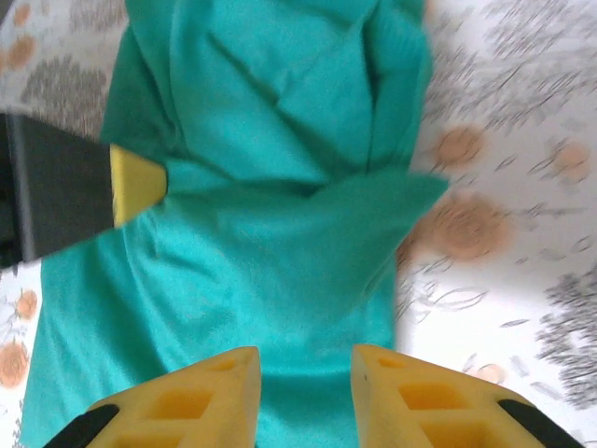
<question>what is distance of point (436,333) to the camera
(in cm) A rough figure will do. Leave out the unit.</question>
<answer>16</answer>
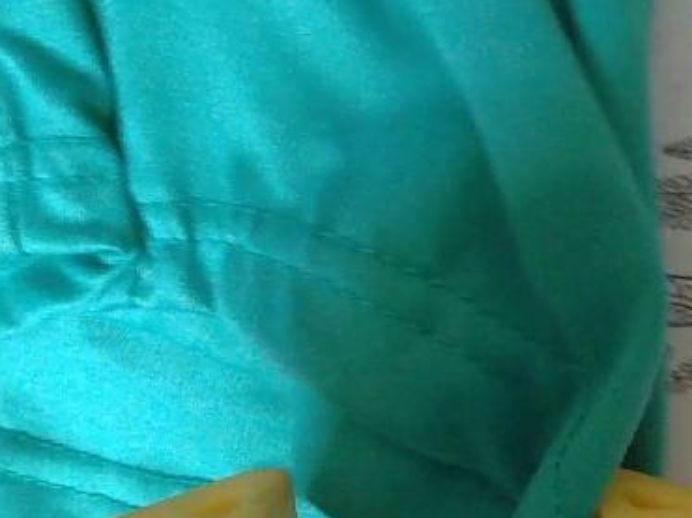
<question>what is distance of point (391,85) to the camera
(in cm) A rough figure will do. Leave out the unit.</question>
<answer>10</answer>
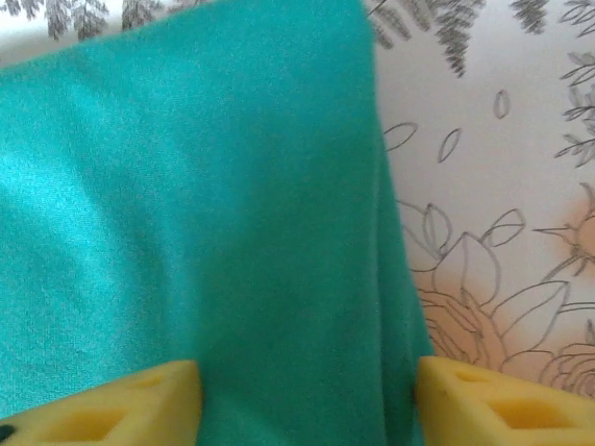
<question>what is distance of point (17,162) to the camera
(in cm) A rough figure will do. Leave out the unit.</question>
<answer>10</answer>
